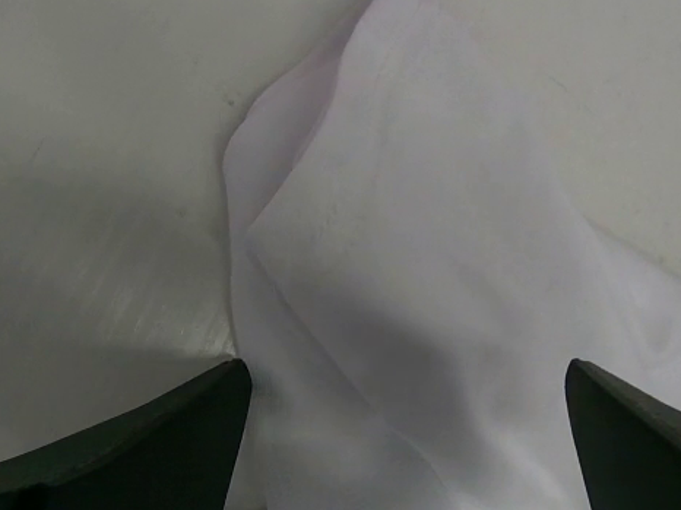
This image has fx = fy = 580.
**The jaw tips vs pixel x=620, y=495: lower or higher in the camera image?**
higher

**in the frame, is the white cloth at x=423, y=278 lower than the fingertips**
no

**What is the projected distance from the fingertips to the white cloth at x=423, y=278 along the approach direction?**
about 3.7 centimetres

